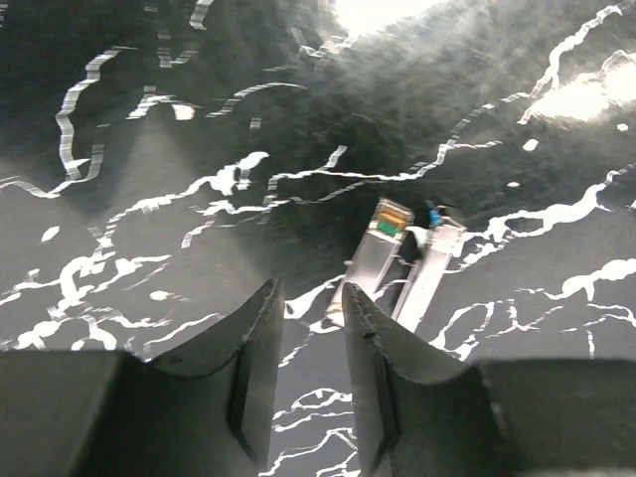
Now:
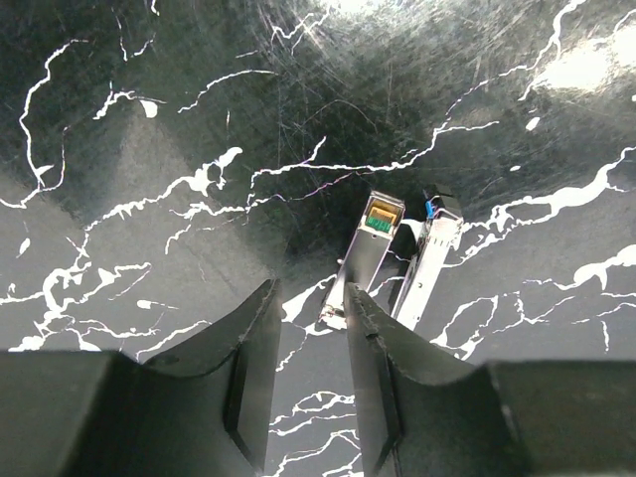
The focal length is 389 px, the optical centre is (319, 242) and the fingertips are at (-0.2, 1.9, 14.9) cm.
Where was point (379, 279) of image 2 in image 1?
[383, 281]
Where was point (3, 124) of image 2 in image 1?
[43, 120]
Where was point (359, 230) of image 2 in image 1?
[367, 233]
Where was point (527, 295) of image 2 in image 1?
[520, 303]
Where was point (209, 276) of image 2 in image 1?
[223, 271]
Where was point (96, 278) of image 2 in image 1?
[114, 268]
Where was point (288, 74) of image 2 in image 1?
[312, 88]
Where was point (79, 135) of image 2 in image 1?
[115, 133]
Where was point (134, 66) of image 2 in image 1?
[171, 73]
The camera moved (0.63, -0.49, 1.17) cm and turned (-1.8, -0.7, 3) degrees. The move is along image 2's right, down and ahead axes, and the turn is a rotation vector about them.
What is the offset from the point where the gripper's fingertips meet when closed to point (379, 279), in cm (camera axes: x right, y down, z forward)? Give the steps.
Same point in image 1: (383, 281)
Lens distortion: small
Corrected for the turn = (383, 281) rotated by (1.8, 0.7, -3) degrees = (389, 265)
Parallax in y = 265 - 279 = -14 px
Pixels from centre = 265 - 242 = 23 px
Depth = (focal length * move down - pixels from centre * move ahead) / parallax = (389 * (-0.49) - 23 * 1.17) / (-14) = (-190.61 - 26.91) / (-14) = -217.52 / (-14) = 15.5 cm
Right of the camera = (x - centre x) * depth / focal length = (379 - 319) * 15.5 / 389 = 2.4 cm
Down from the camera = (y - centre y) * depth / focal length = (279 - 242) * 15.5 / 389 = 1.5 cm
From the fingertips = (right, down, depth) - fingertips = (2.4, 1.5, 15.5) - (-0.2, 1.9, 14.9) = (2.6, -0.4, 0.6) cm
Between the fingers? maybe
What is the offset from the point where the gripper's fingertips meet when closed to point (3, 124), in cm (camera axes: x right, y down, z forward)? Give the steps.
Same point in image 1: (43, 120)
Lens distortion: small
Corrected for the turn = (43, 120) rotated by (1.8, 0.7, -3) degrees = (41, 122)
Parallax in x = 41 - 3 = 38 px
Pixels from centre = 41 - 319 = -278 px
Depth = (focal length * move right - pixels from centre * move ahead) / parallax = (389 * 0.63 - (-278) * 1.17) / 38 = (245.07 - (-325.26)) / 38 = 570.33 / 38 = 15.0 cm
Right of the camera: about -12.4 cm
Down from the camera: about -4.6 cm
From the fingertips = (right, down, depth) - fingertips = (-12.4, -4.6, 15.0) - (-0.2, 1.9, 14.9) = (-12.2, -6.5, 0.1) cm
Between the fingers? no
